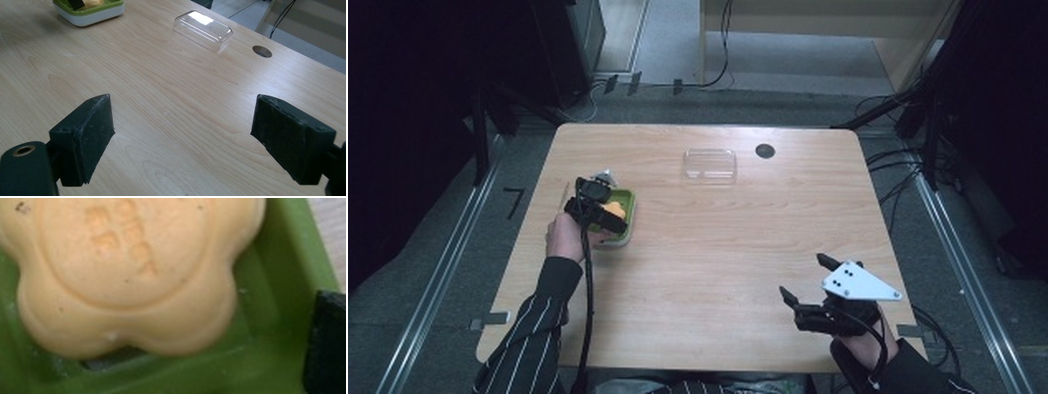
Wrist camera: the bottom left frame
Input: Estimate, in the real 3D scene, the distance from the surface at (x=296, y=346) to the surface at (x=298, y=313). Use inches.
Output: 0.3
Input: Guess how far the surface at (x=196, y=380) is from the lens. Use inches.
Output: 5.2
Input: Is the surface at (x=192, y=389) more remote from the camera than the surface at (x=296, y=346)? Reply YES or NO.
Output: YES.
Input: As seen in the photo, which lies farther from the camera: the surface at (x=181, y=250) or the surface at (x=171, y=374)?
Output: surface at (x=171, y=374)
